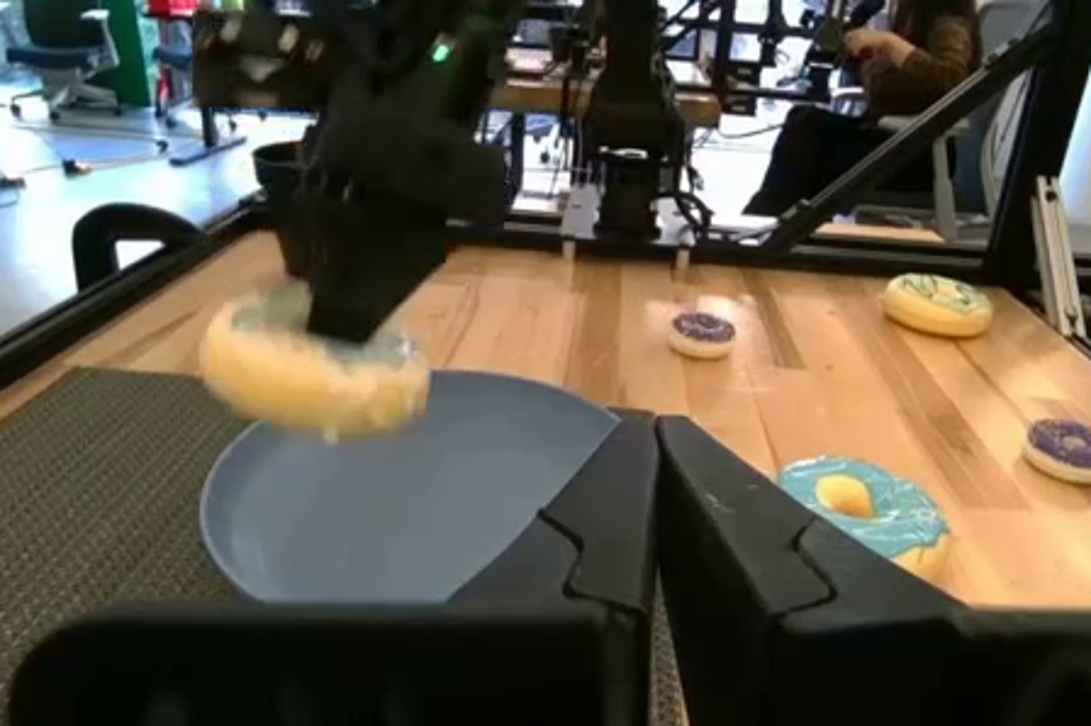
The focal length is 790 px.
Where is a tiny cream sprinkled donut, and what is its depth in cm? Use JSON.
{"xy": [705, 334], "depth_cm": 56.9}
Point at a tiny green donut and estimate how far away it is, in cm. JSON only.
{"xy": [904, 529], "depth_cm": 34.0}
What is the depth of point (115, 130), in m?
4.258
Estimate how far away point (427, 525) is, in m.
0.357
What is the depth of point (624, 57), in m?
0.647
